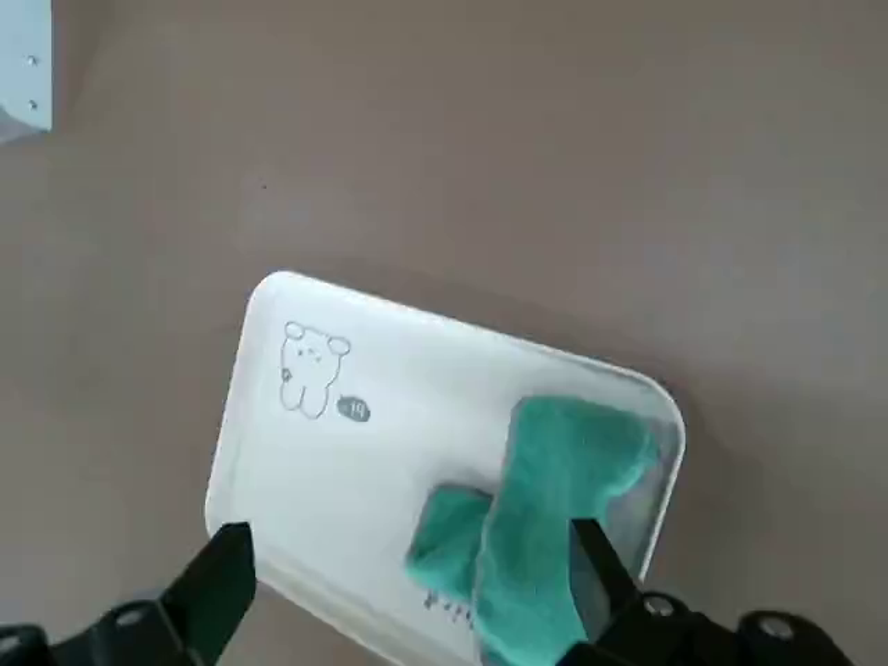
Q1. Q: how far are the fingertips from the cloth at (543, 514)?
A1. 147 millimetres

